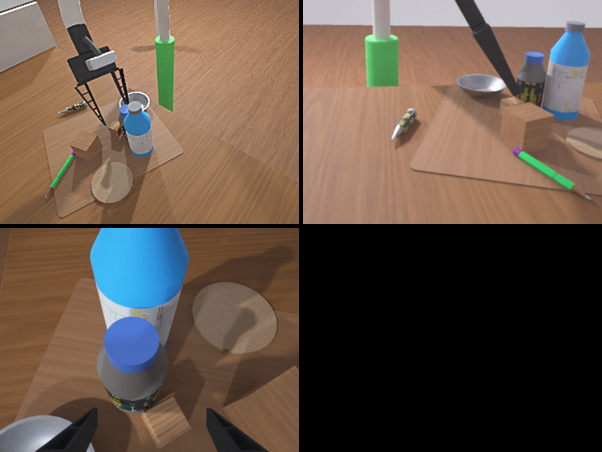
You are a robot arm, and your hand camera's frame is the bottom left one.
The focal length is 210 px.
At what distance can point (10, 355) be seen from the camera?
216 millimetres

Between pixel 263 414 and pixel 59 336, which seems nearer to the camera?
pixel 263 414

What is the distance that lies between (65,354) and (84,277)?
11.1 cm

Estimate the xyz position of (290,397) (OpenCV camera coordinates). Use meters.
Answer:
(0.106, 0.043, 0.157)

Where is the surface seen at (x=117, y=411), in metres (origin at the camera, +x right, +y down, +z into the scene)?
(-0.030, 0.067, 0.195)

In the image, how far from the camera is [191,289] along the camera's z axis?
271 millimetres

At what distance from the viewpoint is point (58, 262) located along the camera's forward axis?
0.920ft

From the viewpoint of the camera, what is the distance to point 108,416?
0.192 m

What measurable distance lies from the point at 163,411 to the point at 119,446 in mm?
53

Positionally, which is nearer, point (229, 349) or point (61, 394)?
point (61, 394)

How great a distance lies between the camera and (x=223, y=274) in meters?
0.287

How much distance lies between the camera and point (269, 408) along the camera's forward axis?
152mm

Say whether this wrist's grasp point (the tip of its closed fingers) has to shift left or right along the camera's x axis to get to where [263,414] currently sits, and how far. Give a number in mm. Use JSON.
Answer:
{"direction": "right", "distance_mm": 80}

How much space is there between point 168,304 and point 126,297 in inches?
1.22

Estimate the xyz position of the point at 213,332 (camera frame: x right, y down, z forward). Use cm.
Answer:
(7.2, -0.8, 23.5)

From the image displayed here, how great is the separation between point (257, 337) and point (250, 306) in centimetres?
4.4

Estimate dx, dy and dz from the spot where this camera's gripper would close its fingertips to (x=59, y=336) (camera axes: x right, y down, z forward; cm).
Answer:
(-10.0, -5.9, 8.0)

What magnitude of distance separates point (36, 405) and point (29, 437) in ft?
0.097

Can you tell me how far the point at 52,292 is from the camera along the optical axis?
0.842ft

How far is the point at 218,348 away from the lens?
231 mm

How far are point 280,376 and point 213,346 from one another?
0.078 meters

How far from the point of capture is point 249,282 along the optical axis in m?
0.283

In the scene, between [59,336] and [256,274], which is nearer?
[59,336]

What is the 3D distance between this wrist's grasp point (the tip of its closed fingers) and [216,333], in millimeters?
130

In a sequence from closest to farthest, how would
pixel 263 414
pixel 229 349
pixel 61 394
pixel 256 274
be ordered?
pixel 263 414, pixel 61 394, pixel 229 349, pixel 256 274

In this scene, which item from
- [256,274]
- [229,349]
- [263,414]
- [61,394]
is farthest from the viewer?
[256,274]
